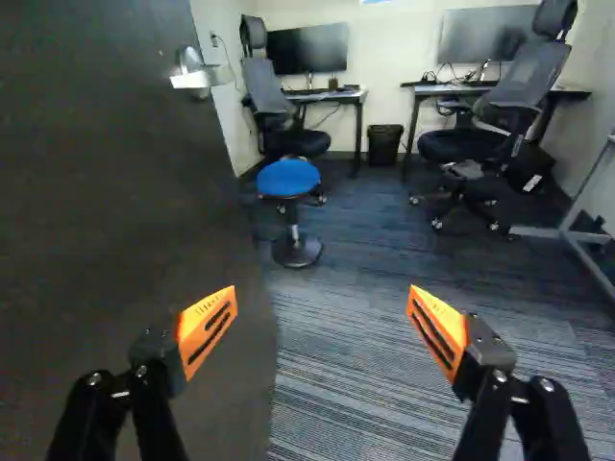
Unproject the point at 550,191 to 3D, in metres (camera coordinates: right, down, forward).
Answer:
(1.968, -0.401, 1.880)

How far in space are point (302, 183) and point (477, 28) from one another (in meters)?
2.122

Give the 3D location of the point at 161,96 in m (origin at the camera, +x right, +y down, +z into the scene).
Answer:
(-0.202, -0.187, 0.296)

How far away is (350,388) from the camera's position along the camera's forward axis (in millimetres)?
880

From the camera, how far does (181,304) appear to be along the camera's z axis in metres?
0.348

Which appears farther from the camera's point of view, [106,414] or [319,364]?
[319,364]

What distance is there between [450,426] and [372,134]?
2.457m

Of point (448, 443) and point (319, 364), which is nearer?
point (448, 443)

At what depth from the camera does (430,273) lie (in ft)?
4.323

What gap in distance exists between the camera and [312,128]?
2.860m

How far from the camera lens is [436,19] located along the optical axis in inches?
76.50

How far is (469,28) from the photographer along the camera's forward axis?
1818 mm

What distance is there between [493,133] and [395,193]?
0.804 m

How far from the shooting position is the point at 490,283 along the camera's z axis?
4.014 ft

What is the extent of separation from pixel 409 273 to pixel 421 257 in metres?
0.161

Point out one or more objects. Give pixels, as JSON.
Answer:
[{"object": "door", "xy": [115, 193]}]

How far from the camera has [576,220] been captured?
59.17 inches

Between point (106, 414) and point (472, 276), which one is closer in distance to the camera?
point (106, 414)
